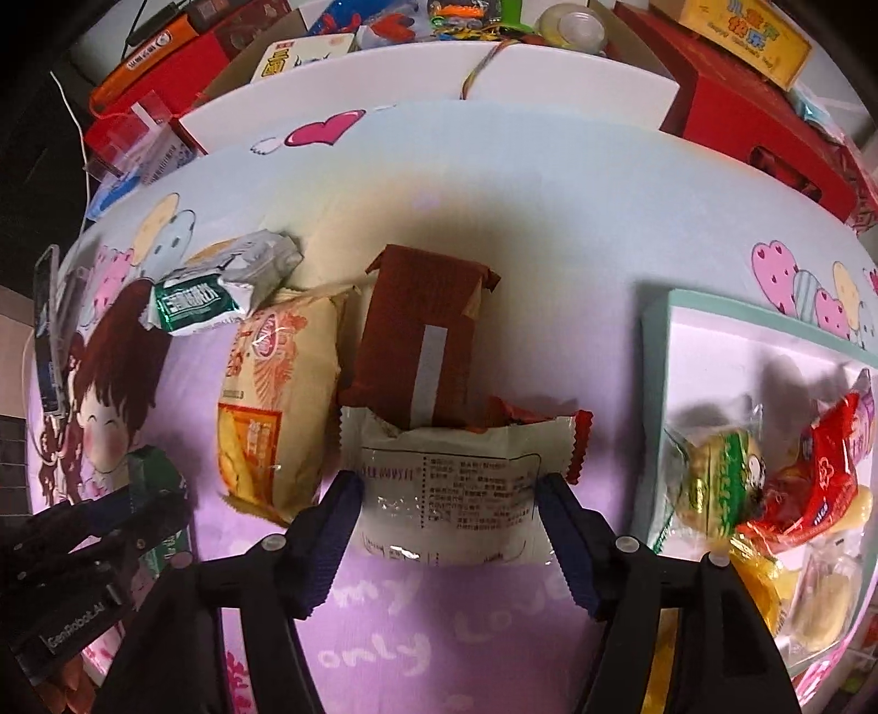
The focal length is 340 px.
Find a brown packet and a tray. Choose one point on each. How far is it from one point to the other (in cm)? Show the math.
Brown packet: at (422, 341), depth ≈ 11.8 cm
Tray: at (658, 384), depth ≈ 11.3 cm
Gap across the image ≈ 9.2 cm
Depth gap = 11.8 − 11.3 = 0.5 cm
Distance = √(gap across the image² + depth gap²) = √(9.2² + 0.5²) = 9.2 cm
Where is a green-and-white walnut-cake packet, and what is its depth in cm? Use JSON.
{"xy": [202, 299], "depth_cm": 10.7}
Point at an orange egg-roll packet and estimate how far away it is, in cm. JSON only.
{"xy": [269, 406], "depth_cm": 10.7}
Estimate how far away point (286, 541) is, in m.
0.07
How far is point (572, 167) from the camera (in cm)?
15.1
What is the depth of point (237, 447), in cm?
10.6
